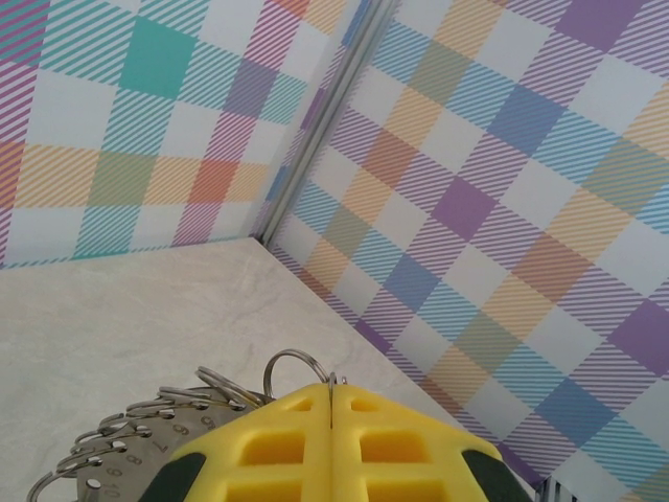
Tell me by how much the point at 356,107 is farther from the camera than the point at 45,432. Answer in cm.
=> 44.5
Which is more close to camera, the point at 474,298 or the point at 198,73?
=> point at 198,73
depth of the point at 378,98
Answer in cm.
=> 80.2
